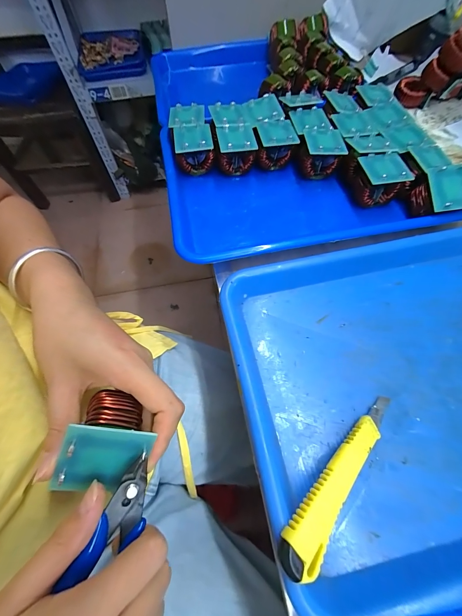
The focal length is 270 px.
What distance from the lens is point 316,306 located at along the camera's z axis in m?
0.265

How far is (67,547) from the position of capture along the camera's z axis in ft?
0.414

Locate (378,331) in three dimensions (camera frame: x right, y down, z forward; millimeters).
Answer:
(139, 22, 254)

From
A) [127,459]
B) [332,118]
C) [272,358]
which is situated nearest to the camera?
[127,459]

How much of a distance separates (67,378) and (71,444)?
38 mm

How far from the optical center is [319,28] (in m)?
0.483

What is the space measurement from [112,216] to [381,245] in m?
1.461

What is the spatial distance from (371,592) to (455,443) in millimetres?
122

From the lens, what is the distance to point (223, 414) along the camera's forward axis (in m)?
0.339

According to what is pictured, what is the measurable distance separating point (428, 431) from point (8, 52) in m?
1.961

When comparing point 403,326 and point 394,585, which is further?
point 403,326

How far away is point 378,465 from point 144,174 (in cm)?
152.5

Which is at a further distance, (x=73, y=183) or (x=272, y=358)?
(x=73, y=183)

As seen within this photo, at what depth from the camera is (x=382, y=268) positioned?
0.912 ft

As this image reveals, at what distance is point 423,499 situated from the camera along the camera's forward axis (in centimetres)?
19.1

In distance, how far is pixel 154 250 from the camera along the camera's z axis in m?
1.245

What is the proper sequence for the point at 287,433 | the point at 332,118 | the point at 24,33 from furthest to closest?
the point at 24,33, the point at 332,118, the point at 287,433

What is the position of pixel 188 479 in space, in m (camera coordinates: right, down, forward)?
(-0.054, 0.219, 0.342)

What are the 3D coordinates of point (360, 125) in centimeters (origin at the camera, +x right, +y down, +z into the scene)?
(16.4, -23.0, 34.0)

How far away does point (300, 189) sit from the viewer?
0.350 m

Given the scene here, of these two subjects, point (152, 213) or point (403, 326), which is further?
point (152, 213)

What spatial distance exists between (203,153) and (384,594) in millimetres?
414

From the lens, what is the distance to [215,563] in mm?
273
